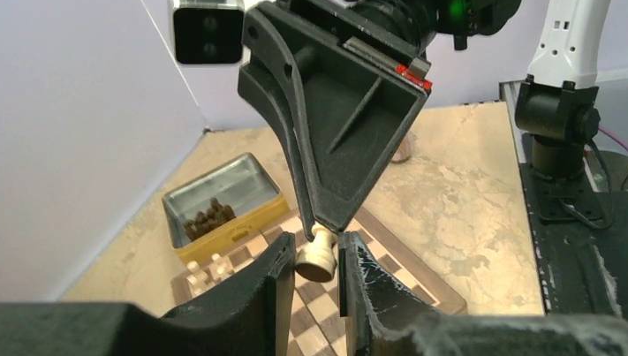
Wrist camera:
1. Less than 50 cm between the lens and the point at (510, 309)? (Y/N)
Y
2. Quick one: the point at (371, 94) nearer the lens than the point at (125, 129)? (Y/N)
Y
3. The point at (371, 94) and the point at (2, 95): distance?
66.8 cm
4. what depth is the point at (151, 103) at
87.3 cm
5. Estimate depth: the point at (53, 4).
68.4 cm
6. What's the z-distance of the point at (2, 95) from the camera?
61.0 cm
